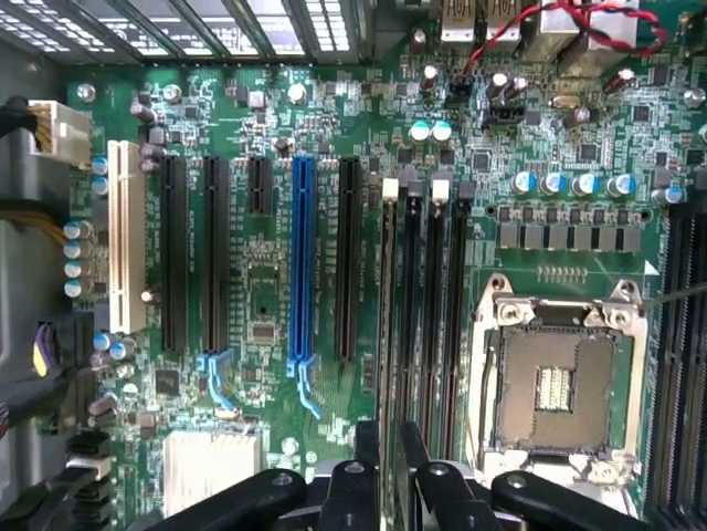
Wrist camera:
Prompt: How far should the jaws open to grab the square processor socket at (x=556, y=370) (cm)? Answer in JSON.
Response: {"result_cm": 4.9}

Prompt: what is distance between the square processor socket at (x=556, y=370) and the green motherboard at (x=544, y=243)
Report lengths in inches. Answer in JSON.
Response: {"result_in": 2.3}

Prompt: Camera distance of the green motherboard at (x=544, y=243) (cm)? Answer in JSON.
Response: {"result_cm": 19.0}

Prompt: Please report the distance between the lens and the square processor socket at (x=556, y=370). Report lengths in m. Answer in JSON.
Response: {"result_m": 0.197}

